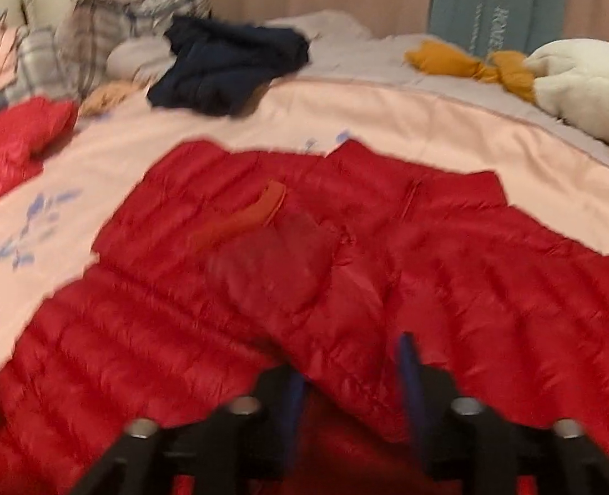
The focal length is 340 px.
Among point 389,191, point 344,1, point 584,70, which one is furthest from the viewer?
point 344,1

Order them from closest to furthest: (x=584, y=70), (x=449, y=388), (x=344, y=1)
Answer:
(x=449, y=388), (x=584, y=70), (x=344, y=1)

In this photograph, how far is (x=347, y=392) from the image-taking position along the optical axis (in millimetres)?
142

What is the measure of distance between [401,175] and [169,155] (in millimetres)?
233

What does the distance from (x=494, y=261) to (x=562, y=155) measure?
296mm

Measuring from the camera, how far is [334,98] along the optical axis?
49.7 cm

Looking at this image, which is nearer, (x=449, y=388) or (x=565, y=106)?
(x=449, y=388)

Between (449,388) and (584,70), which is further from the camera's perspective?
(584,70)

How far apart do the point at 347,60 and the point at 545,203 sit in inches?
21.14

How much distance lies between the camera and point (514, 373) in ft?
0.461

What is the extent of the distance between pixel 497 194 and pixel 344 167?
0.506 feet

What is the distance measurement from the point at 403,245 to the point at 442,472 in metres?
0.179

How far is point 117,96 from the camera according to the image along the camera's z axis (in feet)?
2.095

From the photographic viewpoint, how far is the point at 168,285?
0.220 metres

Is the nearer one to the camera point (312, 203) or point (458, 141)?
point (312, 203)

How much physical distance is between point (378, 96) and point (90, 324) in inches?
18.14

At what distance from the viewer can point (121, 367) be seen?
16.8 cm

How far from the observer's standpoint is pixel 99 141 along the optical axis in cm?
50.3

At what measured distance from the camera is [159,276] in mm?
226

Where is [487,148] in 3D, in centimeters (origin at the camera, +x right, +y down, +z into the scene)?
(24.5, -13.9, 40.5)

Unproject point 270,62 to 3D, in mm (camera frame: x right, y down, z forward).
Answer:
(-69, -317, 528)

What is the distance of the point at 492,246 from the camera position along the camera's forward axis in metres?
0.232

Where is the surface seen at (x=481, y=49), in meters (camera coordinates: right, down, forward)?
(0.571, -0.681, 0.900)
